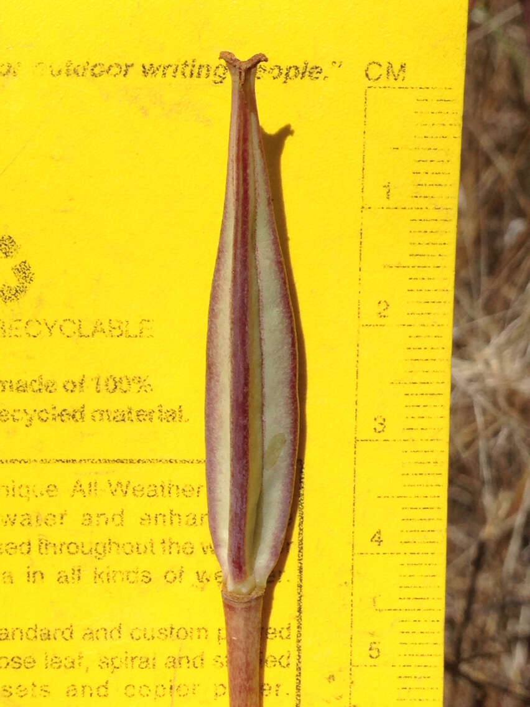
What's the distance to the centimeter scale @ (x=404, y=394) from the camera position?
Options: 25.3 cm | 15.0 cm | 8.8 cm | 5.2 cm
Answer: 8.8 cm
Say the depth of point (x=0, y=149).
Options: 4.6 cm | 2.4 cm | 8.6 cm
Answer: 8.6 cm
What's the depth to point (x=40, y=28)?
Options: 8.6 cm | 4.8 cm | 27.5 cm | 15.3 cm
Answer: 8.6 cm
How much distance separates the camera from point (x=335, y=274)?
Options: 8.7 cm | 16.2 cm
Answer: 8.7 cm
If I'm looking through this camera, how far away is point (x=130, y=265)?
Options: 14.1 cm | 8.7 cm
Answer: 8.7 cm
